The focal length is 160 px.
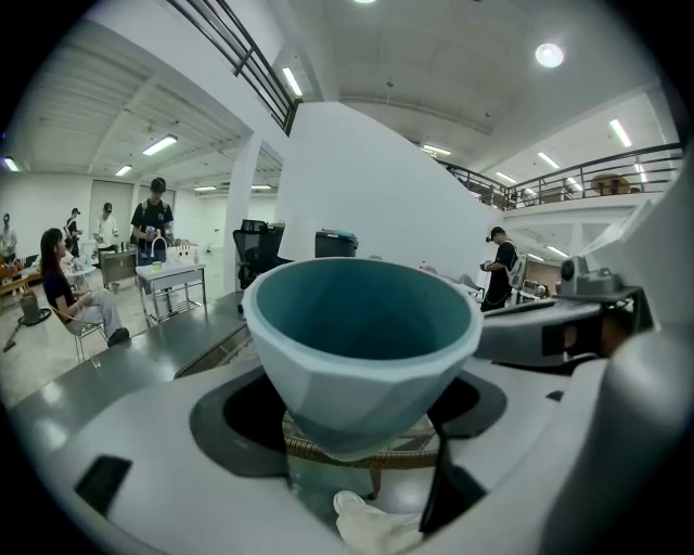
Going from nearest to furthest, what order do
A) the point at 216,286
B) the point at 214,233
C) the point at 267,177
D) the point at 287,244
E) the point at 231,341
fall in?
1. the point at 231,341
2. the point at 287,244
3. the point at 216,286
4. the point at 267,177
5. the point at 214,233

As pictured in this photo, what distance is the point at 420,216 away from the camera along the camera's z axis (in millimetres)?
2579

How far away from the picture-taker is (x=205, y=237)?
570.8 centimetres

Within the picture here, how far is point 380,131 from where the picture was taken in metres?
2.326

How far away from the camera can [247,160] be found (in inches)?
70.33

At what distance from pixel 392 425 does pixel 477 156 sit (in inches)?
352.35

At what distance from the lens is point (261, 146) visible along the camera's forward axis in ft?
6.859

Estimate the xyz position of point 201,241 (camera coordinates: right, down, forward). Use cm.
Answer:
(-652.5, -158.0, 569.9)

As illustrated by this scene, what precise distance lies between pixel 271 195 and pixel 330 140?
3525 millimetres

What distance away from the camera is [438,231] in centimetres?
260.3

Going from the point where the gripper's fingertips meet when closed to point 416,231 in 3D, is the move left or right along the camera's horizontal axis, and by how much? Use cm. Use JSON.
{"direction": "right", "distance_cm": 115.0}

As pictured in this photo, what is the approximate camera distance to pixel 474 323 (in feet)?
0.270

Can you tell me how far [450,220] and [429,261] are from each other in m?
0.837

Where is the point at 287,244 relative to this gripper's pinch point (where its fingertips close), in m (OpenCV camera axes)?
(-0.244, -0.179, 0.493)

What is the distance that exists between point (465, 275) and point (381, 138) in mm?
2911

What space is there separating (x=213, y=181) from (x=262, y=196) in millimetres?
1810

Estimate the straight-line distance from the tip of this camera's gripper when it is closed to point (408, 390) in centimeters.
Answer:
4.6

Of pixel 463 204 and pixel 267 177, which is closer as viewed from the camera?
pixel 463 204

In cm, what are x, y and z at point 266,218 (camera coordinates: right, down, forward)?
(-290.2, -205.3, 520.4)

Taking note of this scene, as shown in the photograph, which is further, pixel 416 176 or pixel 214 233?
pixel 214 233

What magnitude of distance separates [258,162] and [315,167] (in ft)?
6.162

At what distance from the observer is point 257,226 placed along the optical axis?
1872 millimetres

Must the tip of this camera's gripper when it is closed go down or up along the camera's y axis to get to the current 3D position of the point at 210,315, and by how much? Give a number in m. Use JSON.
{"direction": "down", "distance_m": 0.379}

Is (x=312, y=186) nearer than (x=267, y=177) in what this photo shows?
Yes

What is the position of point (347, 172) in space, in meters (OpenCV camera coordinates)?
(-0.028, -1.786, 2.531)

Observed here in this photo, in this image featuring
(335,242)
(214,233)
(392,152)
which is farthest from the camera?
(214,233)

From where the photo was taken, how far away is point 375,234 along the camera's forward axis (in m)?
2.689
